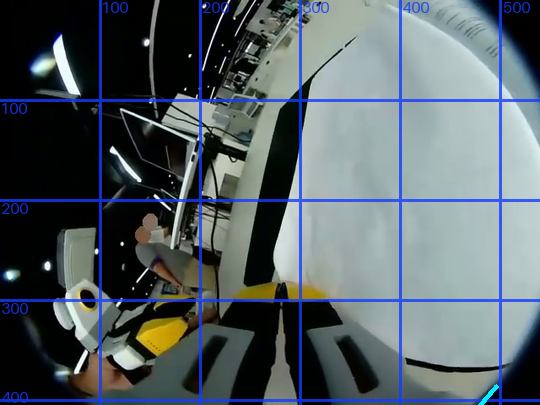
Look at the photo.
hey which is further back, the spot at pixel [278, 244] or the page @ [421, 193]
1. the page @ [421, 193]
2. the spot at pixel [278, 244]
2
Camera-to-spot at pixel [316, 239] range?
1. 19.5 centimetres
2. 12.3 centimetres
2
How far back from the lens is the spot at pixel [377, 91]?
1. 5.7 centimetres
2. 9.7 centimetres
2
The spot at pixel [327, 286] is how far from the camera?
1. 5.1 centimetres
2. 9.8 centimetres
2
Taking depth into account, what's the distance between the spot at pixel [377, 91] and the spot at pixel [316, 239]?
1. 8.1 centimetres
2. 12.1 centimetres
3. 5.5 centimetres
2
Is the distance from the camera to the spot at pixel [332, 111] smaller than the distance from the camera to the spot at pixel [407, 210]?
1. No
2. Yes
1
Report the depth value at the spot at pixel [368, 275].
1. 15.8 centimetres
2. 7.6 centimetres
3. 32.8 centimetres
2
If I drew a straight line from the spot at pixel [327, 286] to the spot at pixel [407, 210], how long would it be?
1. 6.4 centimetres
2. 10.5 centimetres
1
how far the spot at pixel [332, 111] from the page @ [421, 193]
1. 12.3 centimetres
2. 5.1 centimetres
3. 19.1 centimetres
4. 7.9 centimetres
1
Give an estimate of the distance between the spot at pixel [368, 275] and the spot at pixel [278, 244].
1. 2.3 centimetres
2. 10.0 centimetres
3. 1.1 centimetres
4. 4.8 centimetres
2
